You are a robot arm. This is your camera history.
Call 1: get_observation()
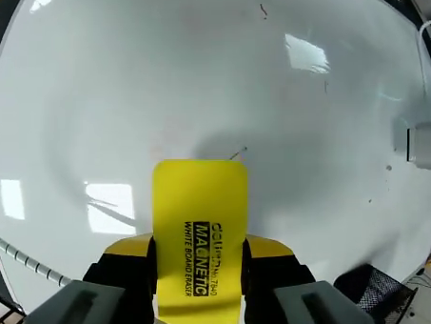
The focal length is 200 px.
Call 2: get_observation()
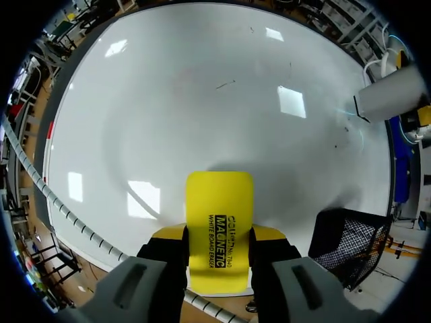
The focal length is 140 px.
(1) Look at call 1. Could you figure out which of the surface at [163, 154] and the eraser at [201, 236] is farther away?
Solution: the surface at [163, 154]
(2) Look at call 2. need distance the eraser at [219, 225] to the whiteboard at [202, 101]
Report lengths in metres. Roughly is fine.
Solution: 0.13 m
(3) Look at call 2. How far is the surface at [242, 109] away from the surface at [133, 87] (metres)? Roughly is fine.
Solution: 0.15 m
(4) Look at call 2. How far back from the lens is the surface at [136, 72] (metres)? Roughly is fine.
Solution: 0.15 m
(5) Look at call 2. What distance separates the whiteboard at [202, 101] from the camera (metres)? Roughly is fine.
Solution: 0.15 m
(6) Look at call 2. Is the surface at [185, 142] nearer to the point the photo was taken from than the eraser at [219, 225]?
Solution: nope
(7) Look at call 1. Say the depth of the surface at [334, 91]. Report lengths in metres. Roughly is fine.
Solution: 0.18 m
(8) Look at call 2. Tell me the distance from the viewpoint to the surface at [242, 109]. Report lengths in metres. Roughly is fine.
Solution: 0.15 m
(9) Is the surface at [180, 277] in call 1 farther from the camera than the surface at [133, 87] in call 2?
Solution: nope
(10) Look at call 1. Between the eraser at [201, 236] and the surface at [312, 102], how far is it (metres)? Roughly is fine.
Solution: 0.16 m
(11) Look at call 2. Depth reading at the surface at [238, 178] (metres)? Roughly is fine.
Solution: 0.10 m
